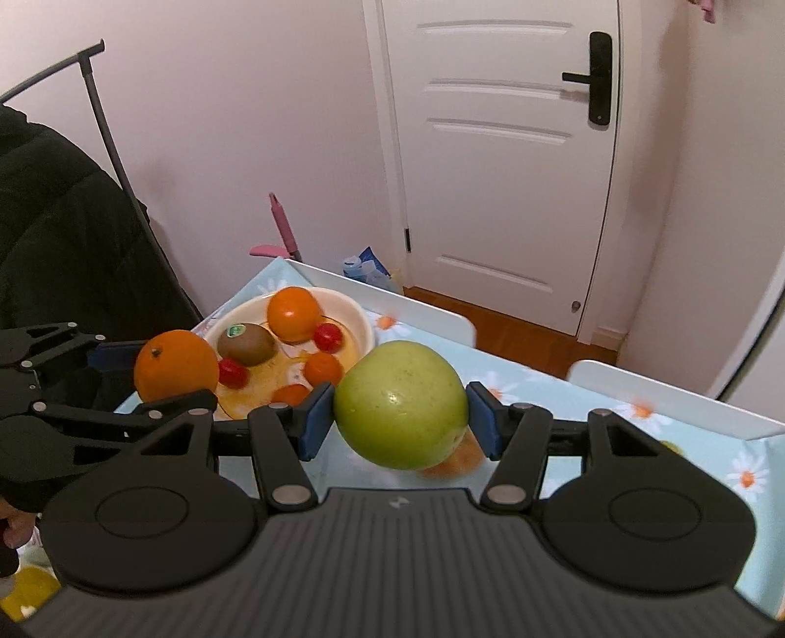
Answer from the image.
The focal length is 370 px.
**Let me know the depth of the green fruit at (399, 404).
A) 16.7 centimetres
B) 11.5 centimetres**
B

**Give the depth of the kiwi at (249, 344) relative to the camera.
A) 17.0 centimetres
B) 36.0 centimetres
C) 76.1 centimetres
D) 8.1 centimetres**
B

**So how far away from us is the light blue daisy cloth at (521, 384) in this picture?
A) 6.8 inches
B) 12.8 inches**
B

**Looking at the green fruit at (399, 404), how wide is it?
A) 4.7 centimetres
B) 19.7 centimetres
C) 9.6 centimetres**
A

